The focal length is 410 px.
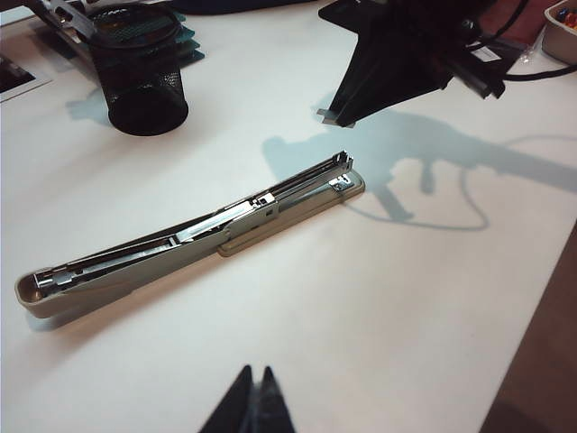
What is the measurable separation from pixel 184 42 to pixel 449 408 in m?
0.487

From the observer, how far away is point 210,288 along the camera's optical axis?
0.321m

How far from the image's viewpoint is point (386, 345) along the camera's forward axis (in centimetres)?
30.2

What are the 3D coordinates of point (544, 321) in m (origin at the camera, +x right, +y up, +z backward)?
(0.196, -0.082, -0.325)

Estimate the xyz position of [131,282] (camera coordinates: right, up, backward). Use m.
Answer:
(-0.123, -0.049, -0.306)

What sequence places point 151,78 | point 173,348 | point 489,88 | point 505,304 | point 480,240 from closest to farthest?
point 489,88 → point 173,348 → point 505,304 → point 480,240 → point 151,78

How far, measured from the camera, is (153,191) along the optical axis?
0.379m

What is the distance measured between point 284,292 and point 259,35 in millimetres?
408

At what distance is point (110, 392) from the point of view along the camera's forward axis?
268mm

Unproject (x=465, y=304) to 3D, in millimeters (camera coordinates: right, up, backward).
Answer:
(136, -70, -329)

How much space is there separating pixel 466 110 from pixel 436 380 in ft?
1.121

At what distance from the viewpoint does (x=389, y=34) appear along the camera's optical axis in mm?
300

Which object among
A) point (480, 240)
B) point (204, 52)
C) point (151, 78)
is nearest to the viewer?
point (480, 240)

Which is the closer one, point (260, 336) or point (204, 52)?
point (260, 336)

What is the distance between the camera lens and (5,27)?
0.541m

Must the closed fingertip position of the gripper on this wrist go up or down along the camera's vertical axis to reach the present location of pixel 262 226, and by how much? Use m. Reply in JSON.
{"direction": "up", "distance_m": 0.030}

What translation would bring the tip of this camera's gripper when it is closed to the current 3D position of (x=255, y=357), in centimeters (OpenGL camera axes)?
(-1.9, -6.1, -19.5)

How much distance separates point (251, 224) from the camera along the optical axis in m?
0.343

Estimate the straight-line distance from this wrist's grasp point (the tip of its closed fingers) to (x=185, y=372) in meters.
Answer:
0.207

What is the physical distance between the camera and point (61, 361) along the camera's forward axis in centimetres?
27.8

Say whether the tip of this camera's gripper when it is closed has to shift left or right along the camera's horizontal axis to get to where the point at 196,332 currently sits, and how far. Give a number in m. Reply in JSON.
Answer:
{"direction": "left", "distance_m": 0.063}

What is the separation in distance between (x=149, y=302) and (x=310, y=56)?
1.293 ft

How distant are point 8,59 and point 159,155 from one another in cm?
26.2

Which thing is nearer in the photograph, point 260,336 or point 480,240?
point 260,336

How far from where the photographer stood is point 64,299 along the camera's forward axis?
27.1cm

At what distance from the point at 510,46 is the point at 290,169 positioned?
420 mm

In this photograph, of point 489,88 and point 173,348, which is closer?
point 489,88
